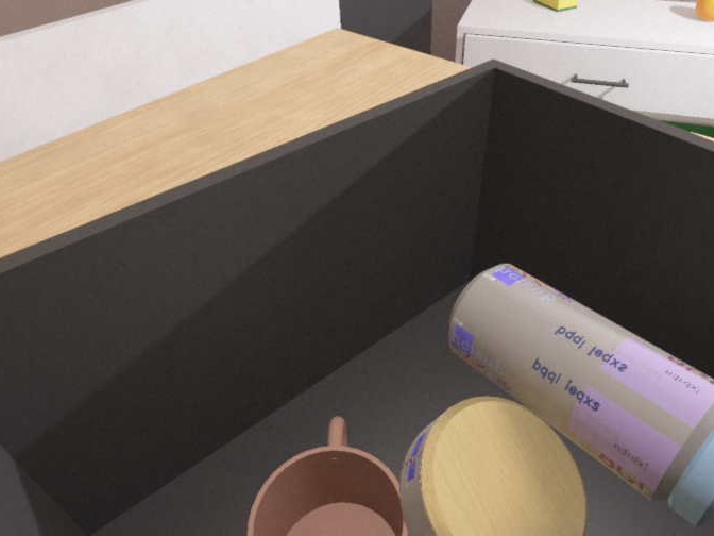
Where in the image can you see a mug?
(329, 495)

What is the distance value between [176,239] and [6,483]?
0.463 feet

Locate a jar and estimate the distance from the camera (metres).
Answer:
[607,390], 0.232 metres

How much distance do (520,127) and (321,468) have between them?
0.279 m

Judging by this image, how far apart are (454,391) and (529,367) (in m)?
0.193

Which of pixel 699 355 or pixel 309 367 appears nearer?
pixel 699 355

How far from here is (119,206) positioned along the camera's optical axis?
669 millimetres

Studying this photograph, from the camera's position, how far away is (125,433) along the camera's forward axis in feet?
1.143

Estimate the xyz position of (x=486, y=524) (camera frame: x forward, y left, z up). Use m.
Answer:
(0.226, -0.055, -0.109)

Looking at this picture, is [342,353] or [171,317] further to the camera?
[342,353]

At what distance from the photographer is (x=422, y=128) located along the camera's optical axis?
375 millimetres

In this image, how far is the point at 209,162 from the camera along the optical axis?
736 millimetres

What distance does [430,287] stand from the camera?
49.6 centimetres

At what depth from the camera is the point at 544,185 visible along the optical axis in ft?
1.326

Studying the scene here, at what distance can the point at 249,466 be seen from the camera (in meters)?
0.406

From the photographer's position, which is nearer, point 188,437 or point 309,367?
point 188,437

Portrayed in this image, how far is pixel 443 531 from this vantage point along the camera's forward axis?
222 millimetres

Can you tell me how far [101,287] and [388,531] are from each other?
0.780 ft

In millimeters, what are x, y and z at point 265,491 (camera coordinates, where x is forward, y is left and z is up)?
(313, 52, -128)
